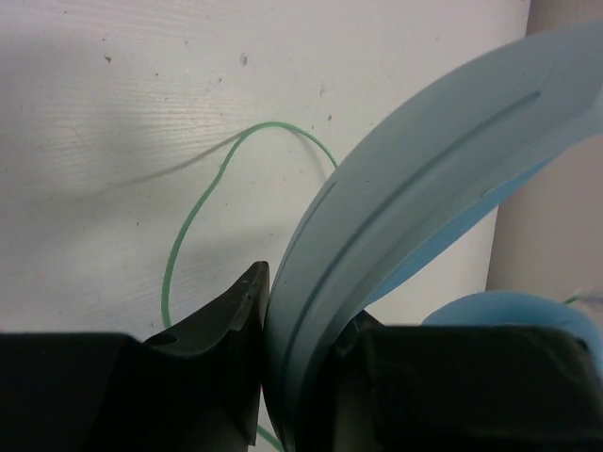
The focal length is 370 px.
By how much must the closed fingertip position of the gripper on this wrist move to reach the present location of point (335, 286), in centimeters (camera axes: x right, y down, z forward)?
(1.3, -0.5, -7.7)

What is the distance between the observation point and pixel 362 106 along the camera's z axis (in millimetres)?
384

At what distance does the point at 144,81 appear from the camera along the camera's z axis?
232 millimetres

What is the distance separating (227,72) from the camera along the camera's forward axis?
10.62 inches

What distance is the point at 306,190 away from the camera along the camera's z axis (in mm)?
356

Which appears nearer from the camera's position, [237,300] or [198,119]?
[237,300]

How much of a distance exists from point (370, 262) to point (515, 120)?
3.3cm

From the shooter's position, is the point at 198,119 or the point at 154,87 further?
the point at 198,119

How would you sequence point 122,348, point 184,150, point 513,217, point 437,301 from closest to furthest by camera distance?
point 122,348
point 184,150
point 437,301
point 513,217

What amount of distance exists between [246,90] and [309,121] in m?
0.07

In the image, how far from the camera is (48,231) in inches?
8.40

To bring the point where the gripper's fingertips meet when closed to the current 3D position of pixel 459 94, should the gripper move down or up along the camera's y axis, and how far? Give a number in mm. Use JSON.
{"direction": "up", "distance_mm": 40}

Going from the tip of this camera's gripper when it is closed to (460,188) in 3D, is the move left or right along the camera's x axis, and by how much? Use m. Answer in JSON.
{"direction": "right", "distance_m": 0.032}

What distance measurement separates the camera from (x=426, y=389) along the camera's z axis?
3.0cm

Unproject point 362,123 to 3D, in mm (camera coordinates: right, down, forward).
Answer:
(65, -110, 391)

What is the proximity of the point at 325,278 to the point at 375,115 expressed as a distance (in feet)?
1.19

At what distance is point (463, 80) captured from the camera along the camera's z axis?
0.07 m

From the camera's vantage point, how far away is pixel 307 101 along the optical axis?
331 mm

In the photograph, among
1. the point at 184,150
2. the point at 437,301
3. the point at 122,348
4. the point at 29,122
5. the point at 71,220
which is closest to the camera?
the point at 122,348

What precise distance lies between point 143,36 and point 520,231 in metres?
0.82

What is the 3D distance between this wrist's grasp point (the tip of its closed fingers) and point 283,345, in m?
0.07

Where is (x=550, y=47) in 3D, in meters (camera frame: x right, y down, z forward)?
(0.042, -0.030, 0.060)

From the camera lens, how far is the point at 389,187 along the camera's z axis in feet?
0.22

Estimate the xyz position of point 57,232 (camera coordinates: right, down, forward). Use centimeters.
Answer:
(-14.5, 0.3, 21.7)

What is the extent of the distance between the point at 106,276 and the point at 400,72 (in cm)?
36.6
